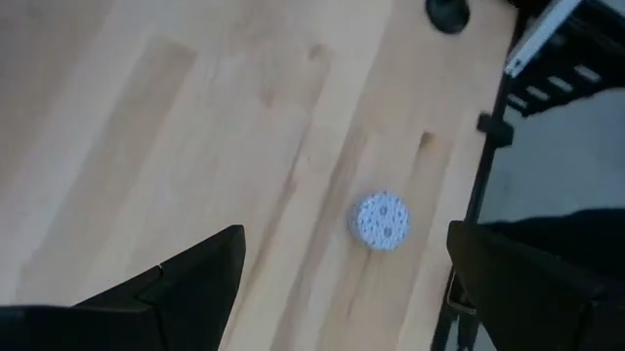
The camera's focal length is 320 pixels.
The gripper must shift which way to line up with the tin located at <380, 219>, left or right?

right

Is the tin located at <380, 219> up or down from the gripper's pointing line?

down

